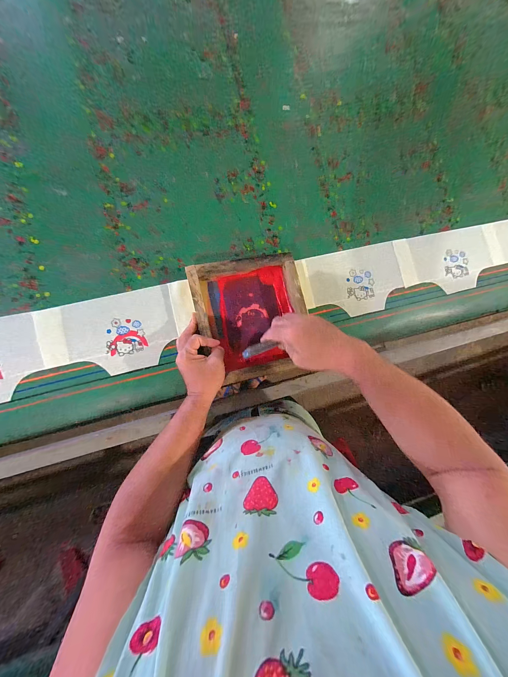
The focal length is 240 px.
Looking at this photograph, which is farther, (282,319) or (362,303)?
(362,303)

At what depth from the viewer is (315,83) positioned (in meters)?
0.616

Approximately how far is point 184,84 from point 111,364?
2.197ft

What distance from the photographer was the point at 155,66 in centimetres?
54.9

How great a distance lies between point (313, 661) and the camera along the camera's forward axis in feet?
0.554

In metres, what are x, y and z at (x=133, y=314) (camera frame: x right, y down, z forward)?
(-0.257, -0.051, 0.505)

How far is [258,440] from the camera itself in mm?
385

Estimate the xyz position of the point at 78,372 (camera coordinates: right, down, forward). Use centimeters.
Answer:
(-36.3, 7.0, 48.6)

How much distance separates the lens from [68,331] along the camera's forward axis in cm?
47.9

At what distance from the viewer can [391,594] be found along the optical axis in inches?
7.77

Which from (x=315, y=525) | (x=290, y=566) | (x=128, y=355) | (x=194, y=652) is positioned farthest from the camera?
(x=128, y=355)

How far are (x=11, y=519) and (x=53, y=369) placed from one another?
1.472m

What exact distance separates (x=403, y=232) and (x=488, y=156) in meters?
0.372

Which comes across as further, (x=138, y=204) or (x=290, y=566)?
(x=138, y=204)

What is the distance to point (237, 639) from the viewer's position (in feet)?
0.598

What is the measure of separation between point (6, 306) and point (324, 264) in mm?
687

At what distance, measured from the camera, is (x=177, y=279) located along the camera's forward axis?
52.8 centimetres

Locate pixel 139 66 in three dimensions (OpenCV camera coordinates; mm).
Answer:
(-264, -628, 544)

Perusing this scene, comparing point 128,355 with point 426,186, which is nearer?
point 128,355

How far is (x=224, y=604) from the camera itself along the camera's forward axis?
20.4 cm

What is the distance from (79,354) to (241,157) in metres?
0.576

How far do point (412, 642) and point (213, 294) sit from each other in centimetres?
52.5

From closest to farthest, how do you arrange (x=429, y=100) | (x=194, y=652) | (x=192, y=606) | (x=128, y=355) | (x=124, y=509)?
1. (x=194, y=652)
2. (x=192, y=606)
3. (x=124, y=509)
4. (x=128, y=355)
5. (x=429, y=100)
